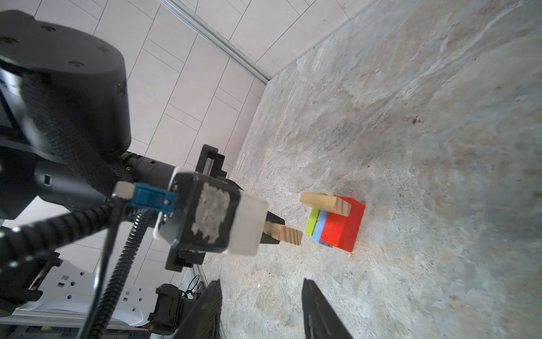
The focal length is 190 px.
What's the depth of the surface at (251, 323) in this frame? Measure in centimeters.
The camera is 34.8 cm from the surface at (251, 323).
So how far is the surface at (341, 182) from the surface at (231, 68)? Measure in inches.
I'd say 27.2 in.
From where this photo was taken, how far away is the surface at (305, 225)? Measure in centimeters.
Roughly 32.5 cm from the viewpoint.
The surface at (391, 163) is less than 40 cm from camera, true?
Yes.
